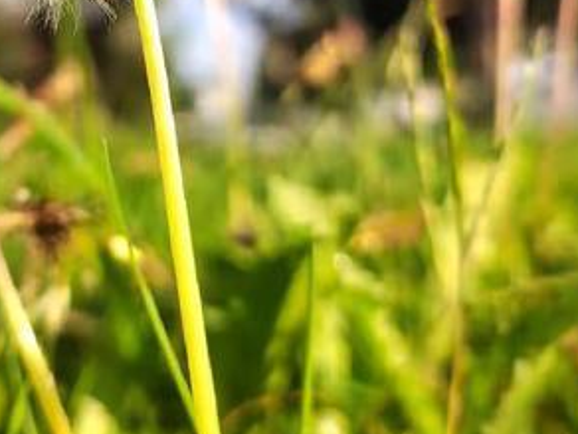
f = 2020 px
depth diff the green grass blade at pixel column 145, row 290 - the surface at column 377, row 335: -9.8 cm.
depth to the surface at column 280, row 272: 36.3 cm.
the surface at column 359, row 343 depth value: 37.4 cm.
